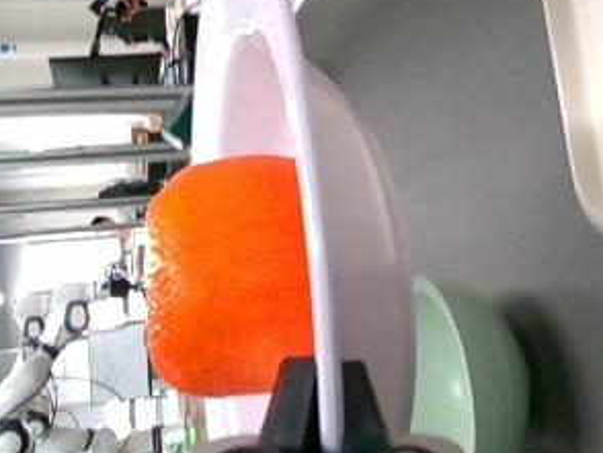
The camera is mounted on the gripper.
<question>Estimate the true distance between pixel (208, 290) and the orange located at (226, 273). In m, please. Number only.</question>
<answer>0.006</answer>
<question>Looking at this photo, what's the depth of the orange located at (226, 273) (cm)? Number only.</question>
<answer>20.0</answer>
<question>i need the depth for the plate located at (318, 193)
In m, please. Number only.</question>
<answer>0.142</answer>
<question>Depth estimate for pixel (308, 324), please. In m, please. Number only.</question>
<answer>0.202</answer>
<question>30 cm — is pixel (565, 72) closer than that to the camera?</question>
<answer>No.</answer>
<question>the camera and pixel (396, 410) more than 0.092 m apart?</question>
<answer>Yes.</answer>
